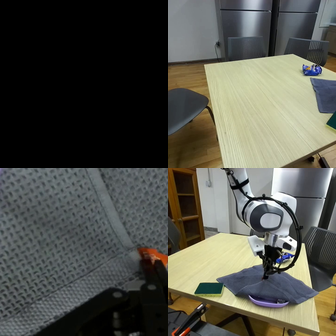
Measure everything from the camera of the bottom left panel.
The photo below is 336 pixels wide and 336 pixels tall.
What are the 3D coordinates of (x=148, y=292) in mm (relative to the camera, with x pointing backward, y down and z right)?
(-115, 19, 31)

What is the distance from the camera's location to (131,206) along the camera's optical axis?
0.168 metres

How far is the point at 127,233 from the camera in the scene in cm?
17.0

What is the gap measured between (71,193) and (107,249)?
0.149 feet

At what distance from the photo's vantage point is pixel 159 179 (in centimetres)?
16.2

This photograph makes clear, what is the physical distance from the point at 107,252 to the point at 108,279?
20 millimetres

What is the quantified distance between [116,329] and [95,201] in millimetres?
85

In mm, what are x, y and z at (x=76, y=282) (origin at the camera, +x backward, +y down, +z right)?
(-179, 22, -5)

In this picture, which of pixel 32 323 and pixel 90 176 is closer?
pixel 90 176

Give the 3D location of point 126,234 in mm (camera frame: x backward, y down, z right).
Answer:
(-170, -13, 30)

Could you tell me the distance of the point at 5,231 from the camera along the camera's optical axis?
162 millimetres

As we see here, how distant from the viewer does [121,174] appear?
0.530ft

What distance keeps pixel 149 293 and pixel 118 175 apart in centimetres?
8.5

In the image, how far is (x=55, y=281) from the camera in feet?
0.580

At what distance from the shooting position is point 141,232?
171 millimetres

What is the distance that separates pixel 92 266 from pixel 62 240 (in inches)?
1.09

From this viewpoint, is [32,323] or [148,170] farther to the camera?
[32,323]

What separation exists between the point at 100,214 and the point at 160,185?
0.045 m

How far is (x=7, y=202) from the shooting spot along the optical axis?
0.516 ft

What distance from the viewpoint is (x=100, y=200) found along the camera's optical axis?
163 mm
